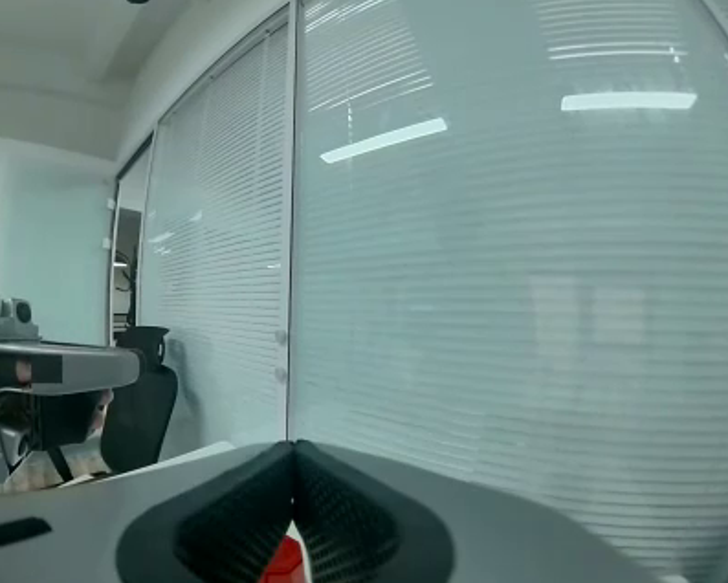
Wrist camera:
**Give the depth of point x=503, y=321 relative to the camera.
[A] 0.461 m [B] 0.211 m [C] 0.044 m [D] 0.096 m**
[A] 0.461 m

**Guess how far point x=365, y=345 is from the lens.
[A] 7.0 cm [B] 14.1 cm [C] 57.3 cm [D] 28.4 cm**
[C] 57.3 cm

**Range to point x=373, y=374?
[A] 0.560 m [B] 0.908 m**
[A] 0.560 m

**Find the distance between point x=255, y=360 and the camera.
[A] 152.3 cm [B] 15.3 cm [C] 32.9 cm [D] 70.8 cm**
[D] 70.8 cm

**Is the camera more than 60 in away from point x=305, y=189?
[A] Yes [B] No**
[B] No

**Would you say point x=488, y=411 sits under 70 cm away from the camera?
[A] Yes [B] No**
[A] Yes

